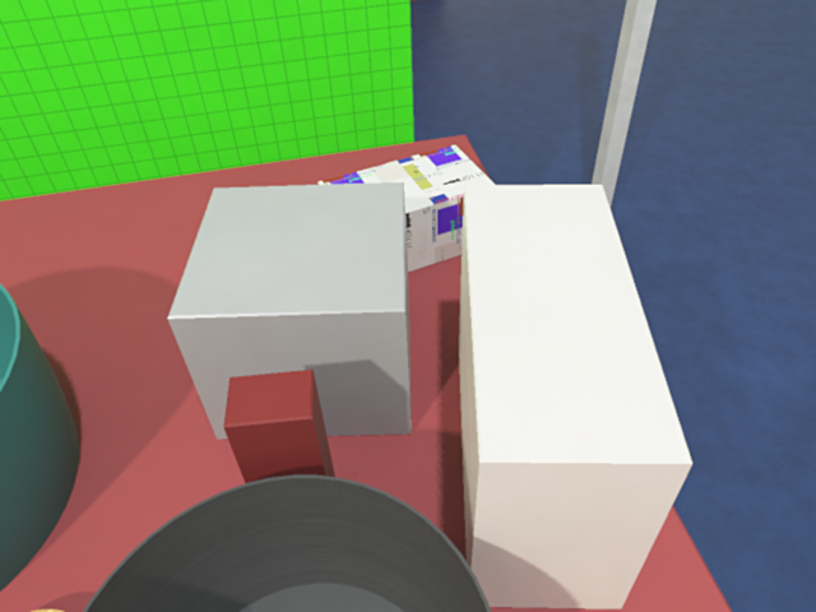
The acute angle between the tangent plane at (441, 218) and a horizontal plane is 90 deg.
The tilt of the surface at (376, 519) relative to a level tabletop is 86 deg.
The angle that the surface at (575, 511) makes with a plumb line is 0 deg.
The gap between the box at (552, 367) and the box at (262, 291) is 2.7 cm.
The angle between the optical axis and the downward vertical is 46 deg.
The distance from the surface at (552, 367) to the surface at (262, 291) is 13.8 cm.
